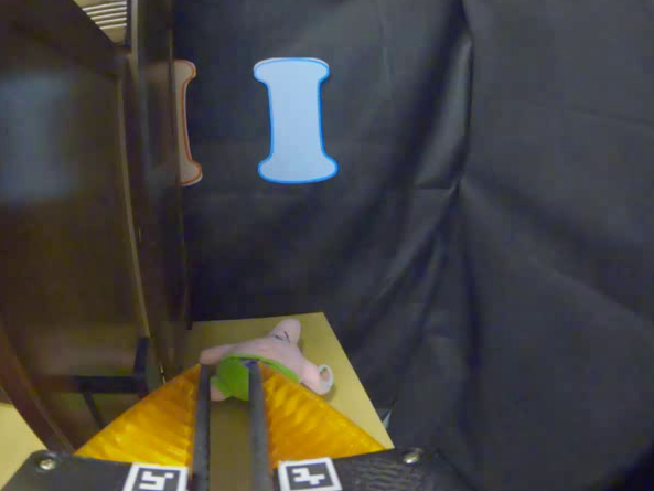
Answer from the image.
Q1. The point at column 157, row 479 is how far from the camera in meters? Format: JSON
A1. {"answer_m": 0.058}

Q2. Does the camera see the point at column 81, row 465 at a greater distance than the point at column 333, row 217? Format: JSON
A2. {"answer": false}

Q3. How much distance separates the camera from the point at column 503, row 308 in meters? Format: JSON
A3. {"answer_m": 0.759}

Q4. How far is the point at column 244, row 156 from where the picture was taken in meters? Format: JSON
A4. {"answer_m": 0.634}

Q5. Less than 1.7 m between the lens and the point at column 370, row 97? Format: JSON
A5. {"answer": true}

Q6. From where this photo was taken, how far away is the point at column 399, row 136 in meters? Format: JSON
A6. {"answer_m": 0.776}

